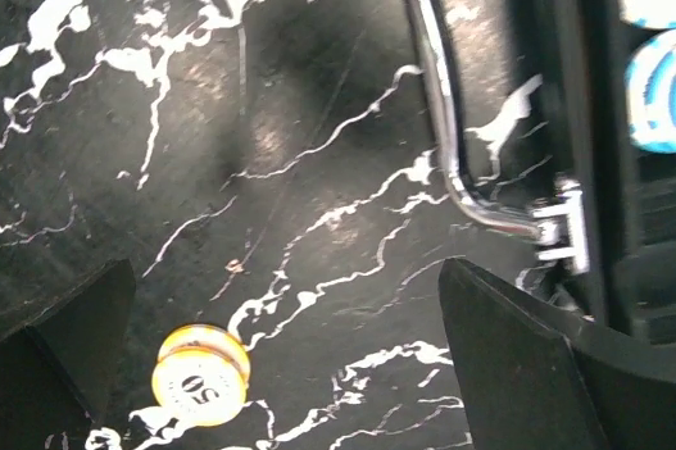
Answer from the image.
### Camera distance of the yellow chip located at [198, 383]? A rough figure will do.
24 cm

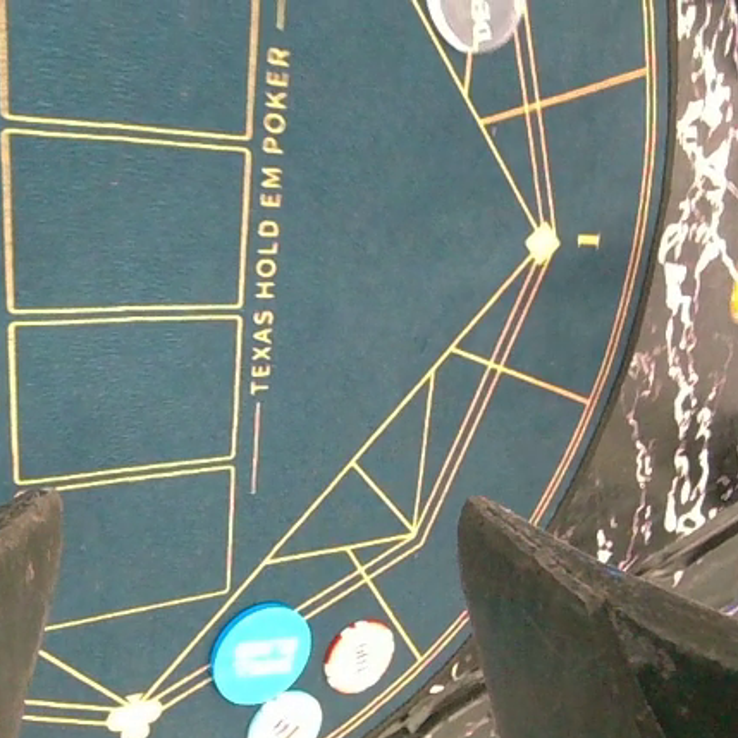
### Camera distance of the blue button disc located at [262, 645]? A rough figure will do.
34 cm

